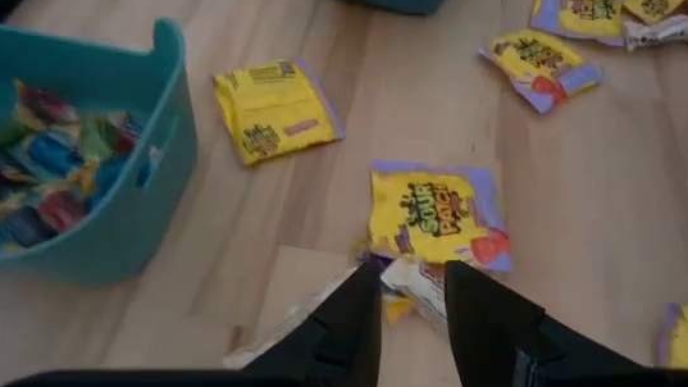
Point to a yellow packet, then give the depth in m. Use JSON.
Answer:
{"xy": [433, 215], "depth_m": 0.246}

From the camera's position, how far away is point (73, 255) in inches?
7.13

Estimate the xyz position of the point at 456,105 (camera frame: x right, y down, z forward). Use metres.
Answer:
(0.086, -0.066, 0.311)

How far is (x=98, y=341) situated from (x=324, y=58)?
0.795ft

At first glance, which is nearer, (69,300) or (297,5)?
(69,300)

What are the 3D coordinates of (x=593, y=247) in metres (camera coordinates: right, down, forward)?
(0.161, 0.035, 0.256)

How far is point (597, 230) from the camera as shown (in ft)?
0.861

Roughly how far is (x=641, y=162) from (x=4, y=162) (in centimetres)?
41.8

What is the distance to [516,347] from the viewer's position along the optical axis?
61 mm

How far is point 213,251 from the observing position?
24.7 cm

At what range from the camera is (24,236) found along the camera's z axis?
23.2cm

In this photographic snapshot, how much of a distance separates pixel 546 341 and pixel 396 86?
277 mm

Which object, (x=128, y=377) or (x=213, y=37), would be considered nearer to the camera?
(x=128, y=377)

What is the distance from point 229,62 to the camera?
0.324 metres

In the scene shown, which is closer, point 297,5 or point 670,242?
point 670,242

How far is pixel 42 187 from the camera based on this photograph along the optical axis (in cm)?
25.1

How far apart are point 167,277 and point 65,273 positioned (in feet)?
0.170

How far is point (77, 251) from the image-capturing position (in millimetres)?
180
